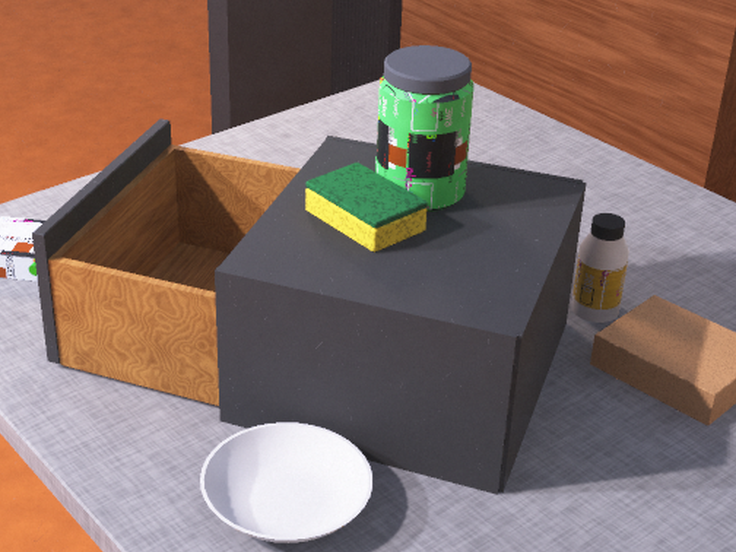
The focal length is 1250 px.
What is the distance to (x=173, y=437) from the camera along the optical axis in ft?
3.477

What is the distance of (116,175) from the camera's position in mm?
1158

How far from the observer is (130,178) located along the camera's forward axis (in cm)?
118.8

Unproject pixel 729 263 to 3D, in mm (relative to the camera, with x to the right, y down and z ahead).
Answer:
(371, -13, 1329)

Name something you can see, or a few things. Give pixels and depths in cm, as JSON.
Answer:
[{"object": "sponge", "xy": [365, 206], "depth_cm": 103.4}, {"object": "bottle", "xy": [600, 270], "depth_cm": 119.8}, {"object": "bowl", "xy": [286, 482], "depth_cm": 101.3}, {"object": "box", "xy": [681, 358], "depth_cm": 112.6}]

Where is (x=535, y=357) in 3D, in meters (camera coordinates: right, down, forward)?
(0.136, 0.066, 1.041)

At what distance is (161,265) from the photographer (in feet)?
4.169

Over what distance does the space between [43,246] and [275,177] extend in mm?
263

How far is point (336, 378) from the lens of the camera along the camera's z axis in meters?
1.013

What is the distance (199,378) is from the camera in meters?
1.079

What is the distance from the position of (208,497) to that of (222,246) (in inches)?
15.29

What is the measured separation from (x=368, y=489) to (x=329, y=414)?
0.276ft

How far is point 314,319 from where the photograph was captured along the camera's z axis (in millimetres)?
989

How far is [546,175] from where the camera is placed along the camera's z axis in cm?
115.0

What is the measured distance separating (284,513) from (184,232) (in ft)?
1.351
